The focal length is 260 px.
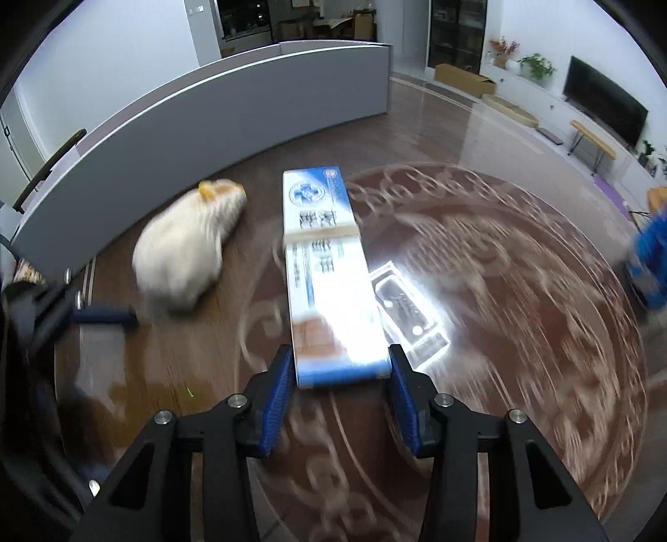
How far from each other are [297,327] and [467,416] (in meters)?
0.077

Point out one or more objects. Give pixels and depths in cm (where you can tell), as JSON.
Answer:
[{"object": "polished tabletop", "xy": [520, 317], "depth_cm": 12.5}, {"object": "grey container", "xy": [207, 129]}]

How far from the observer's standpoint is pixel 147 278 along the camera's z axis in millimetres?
122

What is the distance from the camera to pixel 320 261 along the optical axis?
0.127 meters

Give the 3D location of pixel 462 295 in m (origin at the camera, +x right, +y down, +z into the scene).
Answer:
(0.077, 0.008, 0.136)

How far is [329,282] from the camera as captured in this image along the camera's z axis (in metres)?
0.120

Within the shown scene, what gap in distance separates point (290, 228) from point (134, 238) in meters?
0.167

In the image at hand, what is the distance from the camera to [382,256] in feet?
0.502

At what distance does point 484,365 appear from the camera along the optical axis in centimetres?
11.4

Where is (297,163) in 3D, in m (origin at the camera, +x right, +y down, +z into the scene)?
(-0.030, -0.107, 0.211)

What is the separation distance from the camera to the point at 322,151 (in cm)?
22.2

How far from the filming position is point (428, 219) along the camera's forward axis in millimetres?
167

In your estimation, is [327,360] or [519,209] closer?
[327,360]

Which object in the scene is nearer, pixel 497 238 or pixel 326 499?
pixel 326 499

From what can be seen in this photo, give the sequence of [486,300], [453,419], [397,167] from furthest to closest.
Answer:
[397,167] → [486,300] → [453,419]

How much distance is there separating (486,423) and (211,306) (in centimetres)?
14.8

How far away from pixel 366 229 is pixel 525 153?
27.2 cm

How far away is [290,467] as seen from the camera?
95mm
